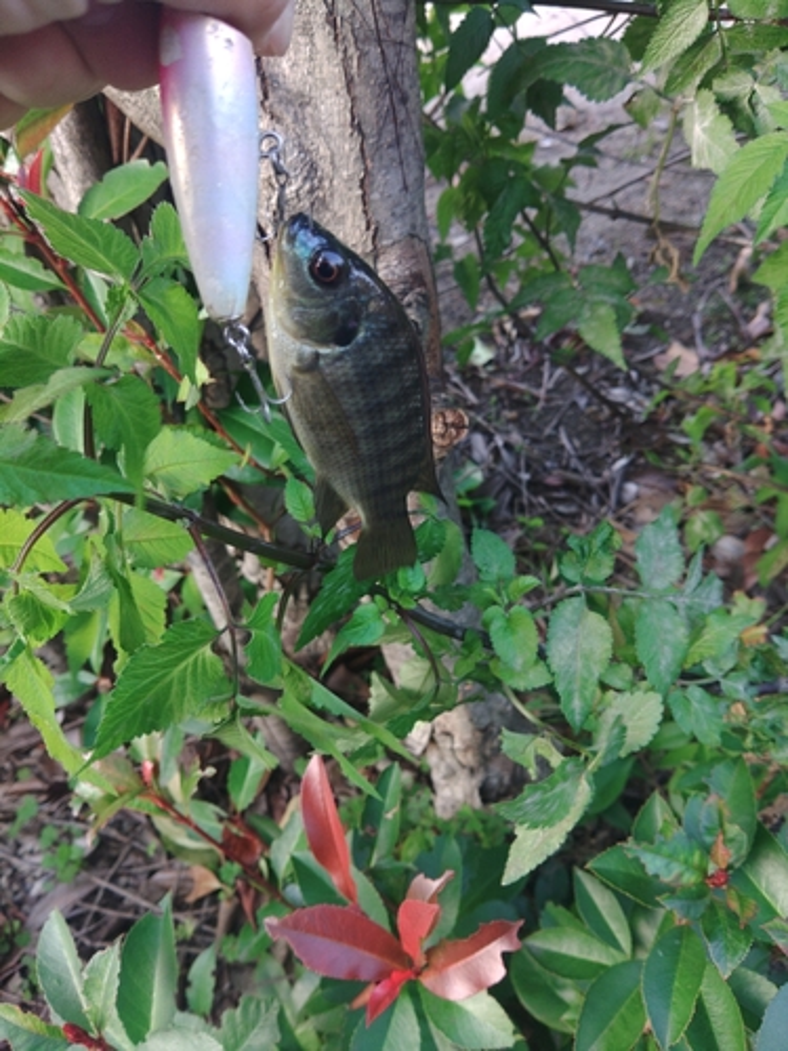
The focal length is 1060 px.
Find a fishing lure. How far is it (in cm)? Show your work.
Pixel: (215, 160)
Edges: (198, 17), (265, 413)
Apparent size = √((265 − 198)² + (413 − 17)²) = 402 px
Real size ≈ 8.0 cm
Distance from the camera = focal length × real size ÷ apparent size = 1060 × 8.0 ÷ 402 = 21.1 cm
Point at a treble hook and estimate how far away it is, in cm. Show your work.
Pixel: (276, 171)
Edges: (272, 131), (280, 225)
Apparent size = √((280 − 272)² + (225 − 131)²) = 94 px
Real size ≈ 2.4 cm
Distance from the camera = focal length × real size ÷ apparent size = 1060 × 2.4 ÷ 94 = 27.1 cm
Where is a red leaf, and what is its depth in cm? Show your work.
Pixel: (326, 829)
Edges: (309, 759), (349, 900)
Apparent size = √((349 − 309)² + (900 − 759)²) = 147 px
Real size ≈ 5.0 cm
Distance from the camera = focal length × real size ÷ apparent size = 1060 × 5.0 ÷ 147 = 36.1 cm
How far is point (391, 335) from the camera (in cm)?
25.8
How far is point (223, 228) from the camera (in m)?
0.214
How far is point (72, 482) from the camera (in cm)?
21.5
